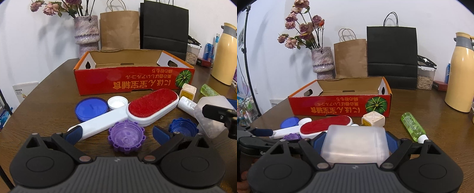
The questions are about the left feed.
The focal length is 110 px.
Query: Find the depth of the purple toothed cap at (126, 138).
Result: 150 mm
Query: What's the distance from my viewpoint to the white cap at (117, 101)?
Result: 224 mm
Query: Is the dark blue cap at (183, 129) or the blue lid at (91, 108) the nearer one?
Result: the dark blue cap
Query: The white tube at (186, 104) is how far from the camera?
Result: 201 mm
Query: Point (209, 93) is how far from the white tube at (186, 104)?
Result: 132 mm
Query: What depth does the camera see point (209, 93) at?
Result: 242 mm
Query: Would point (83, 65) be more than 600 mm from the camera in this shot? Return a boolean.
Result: false
